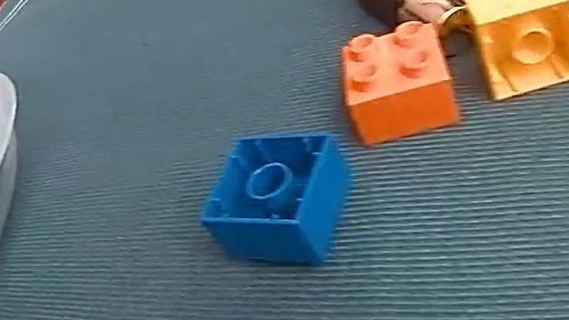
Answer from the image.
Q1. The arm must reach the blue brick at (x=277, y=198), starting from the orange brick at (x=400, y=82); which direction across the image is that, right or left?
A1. left

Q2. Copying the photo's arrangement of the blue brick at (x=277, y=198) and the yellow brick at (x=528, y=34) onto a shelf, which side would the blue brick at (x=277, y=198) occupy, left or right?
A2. left

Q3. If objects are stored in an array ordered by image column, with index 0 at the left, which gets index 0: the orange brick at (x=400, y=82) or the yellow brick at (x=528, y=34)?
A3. the orange brick

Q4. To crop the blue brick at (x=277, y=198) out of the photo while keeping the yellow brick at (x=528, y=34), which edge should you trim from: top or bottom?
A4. bottom

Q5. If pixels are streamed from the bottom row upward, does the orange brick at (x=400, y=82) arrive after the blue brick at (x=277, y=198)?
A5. yes

